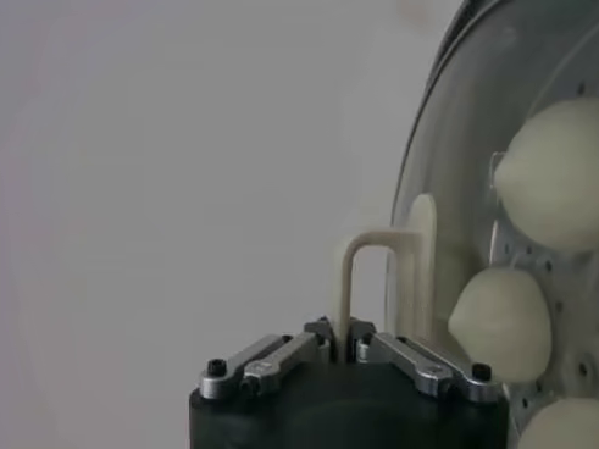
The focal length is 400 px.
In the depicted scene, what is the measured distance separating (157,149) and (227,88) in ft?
0.390

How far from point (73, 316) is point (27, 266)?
3.28 inches

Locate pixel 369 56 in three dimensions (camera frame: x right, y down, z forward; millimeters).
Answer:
(94, -224, 536)

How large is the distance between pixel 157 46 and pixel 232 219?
0.242m

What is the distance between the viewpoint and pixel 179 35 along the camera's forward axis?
0.535m

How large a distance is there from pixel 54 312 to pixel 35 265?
0.207 feet

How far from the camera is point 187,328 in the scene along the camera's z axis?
20.32 inches

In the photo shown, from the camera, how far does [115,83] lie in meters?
0.526

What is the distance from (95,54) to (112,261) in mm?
265

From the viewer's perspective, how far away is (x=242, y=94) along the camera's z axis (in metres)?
0.531

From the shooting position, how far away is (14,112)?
51.9cm

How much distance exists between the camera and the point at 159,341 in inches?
20.35

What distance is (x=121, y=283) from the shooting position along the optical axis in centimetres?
51.4

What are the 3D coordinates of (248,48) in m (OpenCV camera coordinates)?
(-0.067, -0.232, 0.537)

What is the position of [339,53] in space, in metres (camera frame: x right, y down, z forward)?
(0.054, -0.228, 0.537)

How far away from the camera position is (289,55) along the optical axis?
1.760ft

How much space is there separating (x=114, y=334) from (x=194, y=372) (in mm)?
112

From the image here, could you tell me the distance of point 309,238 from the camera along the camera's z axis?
517 millimetres
